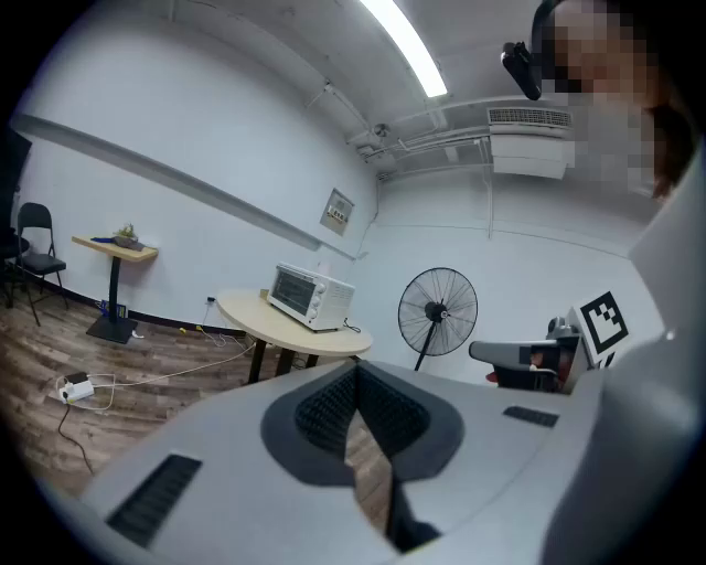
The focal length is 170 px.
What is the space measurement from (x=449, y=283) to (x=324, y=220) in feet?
5.37

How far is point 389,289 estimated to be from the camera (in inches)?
84.86

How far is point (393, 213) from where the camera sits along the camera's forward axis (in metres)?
2.46

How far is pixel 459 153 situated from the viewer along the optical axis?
1.84m

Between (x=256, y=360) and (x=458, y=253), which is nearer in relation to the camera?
(x=256, y=360)

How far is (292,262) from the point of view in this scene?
2.02 m

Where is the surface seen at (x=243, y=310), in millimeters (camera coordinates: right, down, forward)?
(-498, 131, 661)

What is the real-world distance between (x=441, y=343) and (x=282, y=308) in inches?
48.88

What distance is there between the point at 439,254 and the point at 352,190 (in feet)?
5.00

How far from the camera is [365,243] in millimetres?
2614

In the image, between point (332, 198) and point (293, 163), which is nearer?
point (293, 163)

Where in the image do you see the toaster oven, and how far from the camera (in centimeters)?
[311,295], 77.1 centimeters

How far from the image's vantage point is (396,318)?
1.99 metres

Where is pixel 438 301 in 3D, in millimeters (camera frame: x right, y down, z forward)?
(729, 176, 1344)

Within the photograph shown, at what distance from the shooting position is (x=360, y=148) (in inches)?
82.71

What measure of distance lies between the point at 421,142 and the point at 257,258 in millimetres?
2523

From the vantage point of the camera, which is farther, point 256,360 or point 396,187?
point 396,187

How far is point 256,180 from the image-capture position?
136.6 centimetres
